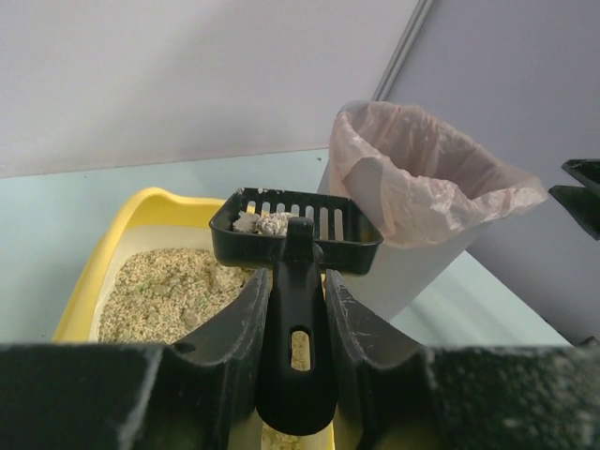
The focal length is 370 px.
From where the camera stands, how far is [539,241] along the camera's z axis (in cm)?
78.6

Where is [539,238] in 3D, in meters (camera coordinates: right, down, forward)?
(0.510, 0.023, 0.784)

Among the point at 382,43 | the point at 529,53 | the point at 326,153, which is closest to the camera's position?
the point at 529,53

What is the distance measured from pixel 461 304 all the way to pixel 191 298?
0.51 m

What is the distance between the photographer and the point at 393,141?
561 mm

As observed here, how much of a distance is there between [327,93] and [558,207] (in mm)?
556

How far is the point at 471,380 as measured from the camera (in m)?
0.04

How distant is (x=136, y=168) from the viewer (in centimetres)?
66.6

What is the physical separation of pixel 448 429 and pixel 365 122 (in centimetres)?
50.4

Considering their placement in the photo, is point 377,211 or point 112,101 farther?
point 112,101

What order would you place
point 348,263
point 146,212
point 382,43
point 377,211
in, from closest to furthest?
point 348,263, point 377,211, point 146,212, point 382,43

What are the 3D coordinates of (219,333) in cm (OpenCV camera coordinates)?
(-2.0, 2.5, 8.6)

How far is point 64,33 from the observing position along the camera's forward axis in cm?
47.8

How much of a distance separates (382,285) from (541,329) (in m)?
0.48

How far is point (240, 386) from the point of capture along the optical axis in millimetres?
69

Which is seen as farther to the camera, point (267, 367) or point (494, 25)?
point (494, 25)

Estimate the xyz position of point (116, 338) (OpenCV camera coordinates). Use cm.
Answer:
(-21.1, 12.5, 41.2)

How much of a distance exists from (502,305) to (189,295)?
0.62 m

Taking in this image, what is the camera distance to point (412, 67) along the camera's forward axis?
2.995 ft

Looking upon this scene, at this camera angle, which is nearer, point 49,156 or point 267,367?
point 267,367

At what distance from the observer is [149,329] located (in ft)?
1.37

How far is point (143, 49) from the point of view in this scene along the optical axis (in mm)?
550

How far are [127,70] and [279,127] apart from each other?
35.9 centimetres
